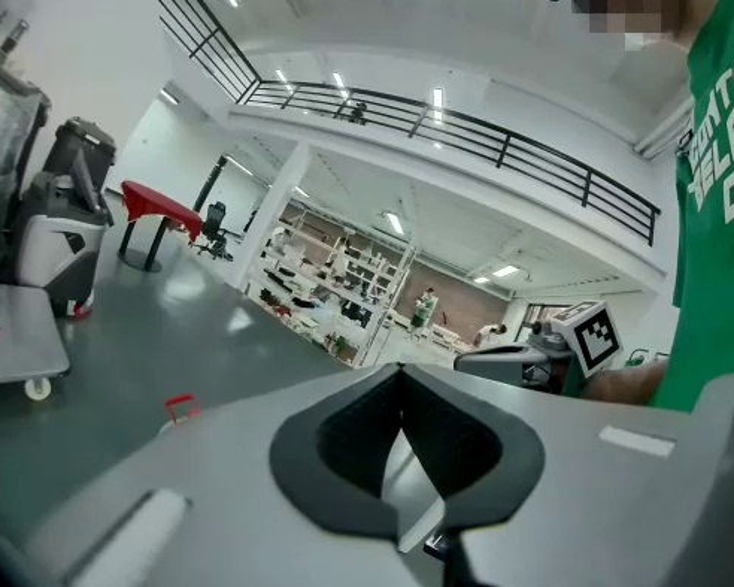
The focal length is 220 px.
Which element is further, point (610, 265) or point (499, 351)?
point (610, 265)

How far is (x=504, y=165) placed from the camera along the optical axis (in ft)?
7.38

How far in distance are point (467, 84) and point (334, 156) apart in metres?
4.06

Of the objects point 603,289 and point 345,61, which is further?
point 345,61

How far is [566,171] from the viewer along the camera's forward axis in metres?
2.01

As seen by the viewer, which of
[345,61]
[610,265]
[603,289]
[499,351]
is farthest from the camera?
[345,61]

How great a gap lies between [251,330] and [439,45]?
16.749ft

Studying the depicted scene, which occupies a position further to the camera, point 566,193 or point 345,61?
point 345,61

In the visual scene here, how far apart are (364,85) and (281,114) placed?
4.00 m

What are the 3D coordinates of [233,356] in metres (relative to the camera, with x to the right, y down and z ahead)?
(-1.101, 0.538, 1.787)

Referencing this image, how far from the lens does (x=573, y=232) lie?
1.89m

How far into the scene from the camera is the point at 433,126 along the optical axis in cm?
253.5

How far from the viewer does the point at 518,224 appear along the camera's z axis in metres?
2.22

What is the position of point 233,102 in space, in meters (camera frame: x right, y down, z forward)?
(-2.903, -3.662, 3.313)

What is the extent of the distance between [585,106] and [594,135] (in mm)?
506

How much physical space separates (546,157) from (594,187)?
33.02 inches

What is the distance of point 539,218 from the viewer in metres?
2.01

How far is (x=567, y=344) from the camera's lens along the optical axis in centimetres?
19.4

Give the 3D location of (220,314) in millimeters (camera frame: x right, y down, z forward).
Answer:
(-1576, 263, 2298)

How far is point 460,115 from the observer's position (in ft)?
7.83

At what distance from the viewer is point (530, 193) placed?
1960 mm

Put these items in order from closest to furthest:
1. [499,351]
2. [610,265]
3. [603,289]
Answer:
1. [499,351]
2. [610,265]
3. [603,289]

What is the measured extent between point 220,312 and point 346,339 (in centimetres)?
155.4
